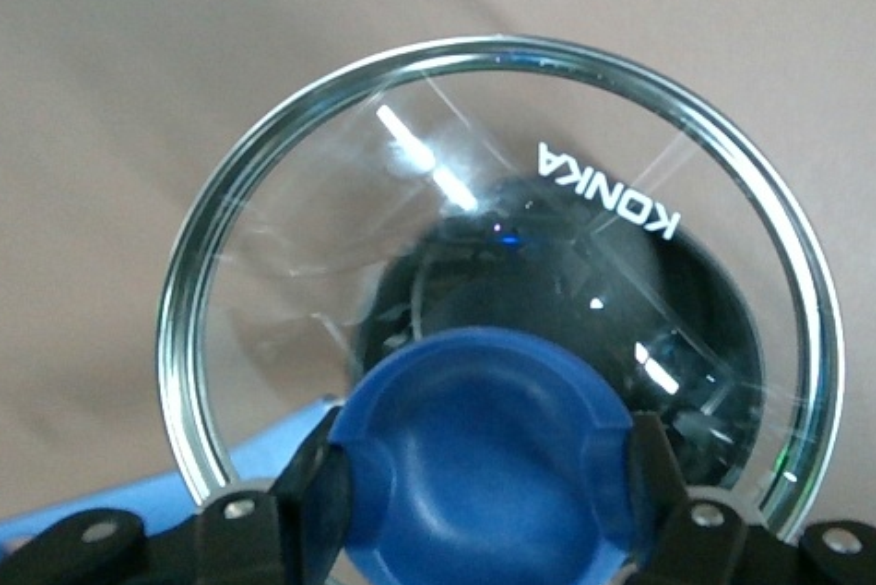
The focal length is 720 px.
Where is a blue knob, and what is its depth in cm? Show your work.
Pixel: (484, 465)
Edges: (353, 485), (626, 471)
Size in the image = sqrt((626 - 353)^2 + (485 - 471)^2) = 273 px
Real size: about 5.1 cm
Depth = focal length * real size / size in the image = 720 * 5.1 / 273 = 13.5 cm
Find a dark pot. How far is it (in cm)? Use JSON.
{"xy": [681, 307], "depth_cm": 20.7}
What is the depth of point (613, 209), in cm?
20.3
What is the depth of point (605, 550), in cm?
13.3
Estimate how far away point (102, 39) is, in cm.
34.8
